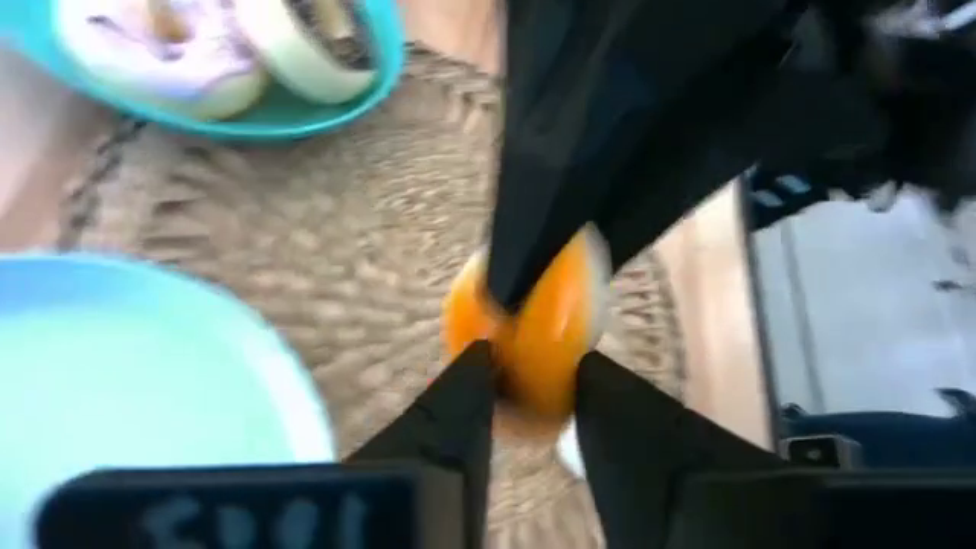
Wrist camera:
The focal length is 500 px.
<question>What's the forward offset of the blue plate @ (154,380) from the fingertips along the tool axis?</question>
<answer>around 7.2 cm</answer>
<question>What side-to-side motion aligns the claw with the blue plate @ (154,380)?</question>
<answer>14.4 cm to the left</answer>
